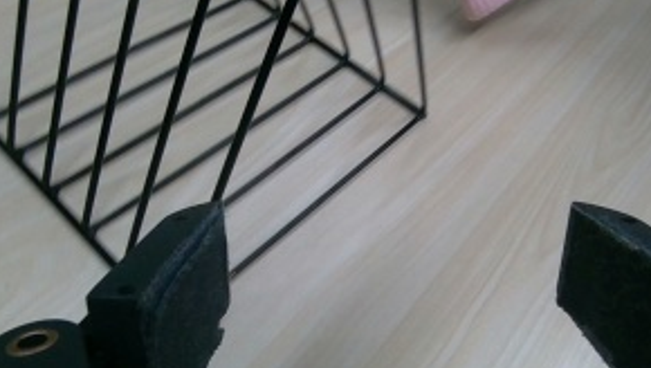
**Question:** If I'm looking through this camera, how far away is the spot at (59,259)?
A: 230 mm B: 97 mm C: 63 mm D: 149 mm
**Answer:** A

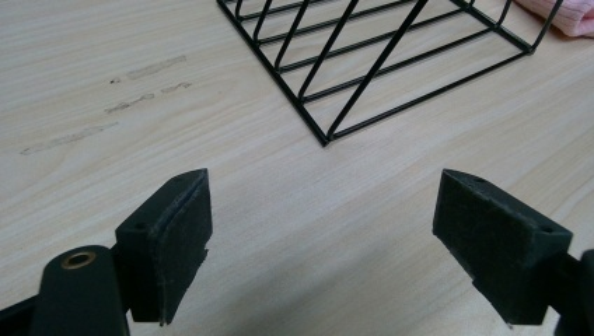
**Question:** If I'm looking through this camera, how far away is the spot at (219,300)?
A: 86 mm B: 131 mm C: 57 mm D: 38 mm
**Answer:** B

